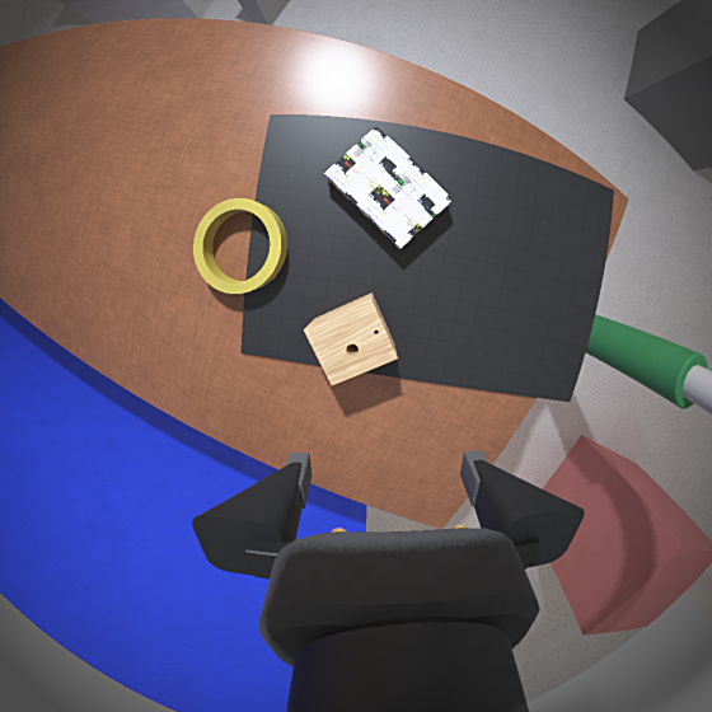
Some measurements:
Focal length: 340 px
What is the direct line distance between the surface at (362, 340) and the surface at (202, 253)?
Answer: Around 7.5 inches.
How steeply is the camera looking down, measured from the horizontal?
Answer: Around 73 deg.
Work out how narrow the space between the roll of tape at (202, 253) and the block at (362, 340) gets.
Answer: Around 2.4 inches.
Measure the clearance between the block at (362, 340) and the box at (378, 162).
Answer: Around 2.1 inches.
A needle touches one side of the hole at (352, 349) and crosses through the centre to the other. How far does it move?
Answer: Around 0.4 inches.
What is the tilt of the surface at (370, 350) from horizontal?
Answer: Around 0 deg.
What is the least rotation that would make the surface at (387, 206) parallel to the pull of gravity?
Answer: Around 90 deg.
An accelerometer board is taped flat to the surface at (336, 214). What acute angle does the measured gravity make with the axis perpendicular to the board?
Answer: Around 0 deg.
